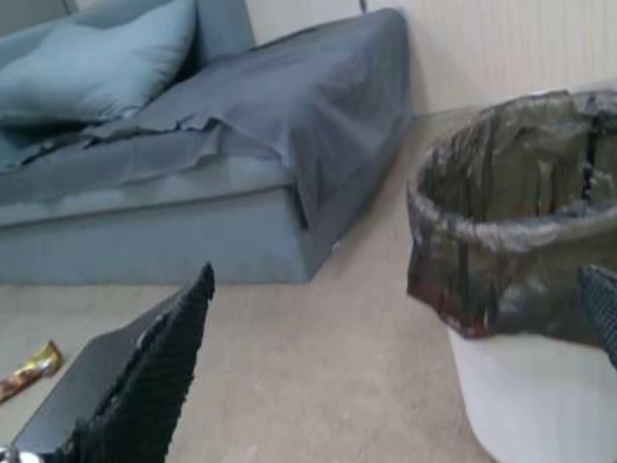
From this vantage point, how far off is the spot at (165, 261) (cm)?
119.4

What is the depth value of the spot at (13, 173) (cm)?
132.5

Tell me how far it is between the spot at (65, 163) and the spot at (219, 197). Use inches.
18.6

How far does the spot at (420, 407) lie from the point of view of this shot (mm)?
614

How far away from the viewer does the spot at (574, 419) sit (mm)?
398

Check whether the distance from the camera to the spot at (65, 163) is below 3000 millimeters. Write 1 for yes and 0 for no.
1

